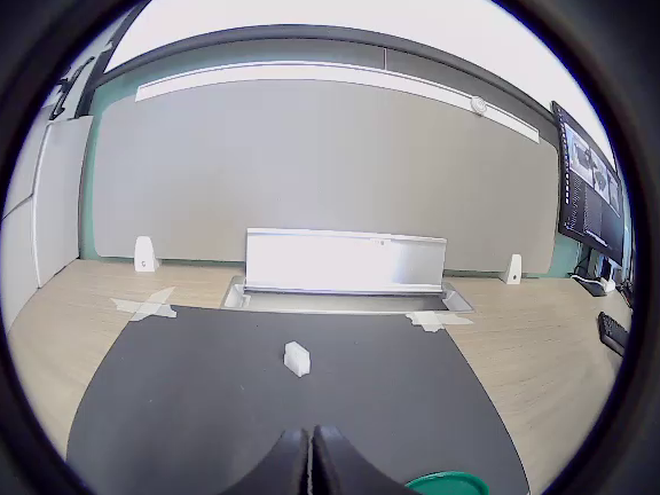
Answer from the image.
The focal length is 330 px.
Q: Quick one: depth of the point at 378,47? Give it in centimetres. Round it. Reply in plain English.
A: That's 43 centimetres.
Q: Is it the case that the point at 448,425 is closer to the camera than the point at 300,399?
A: Yes
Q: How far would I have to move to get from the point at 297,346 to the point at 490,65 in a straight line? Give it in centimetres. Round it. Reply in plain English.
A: Straight line: 61 centimetres.
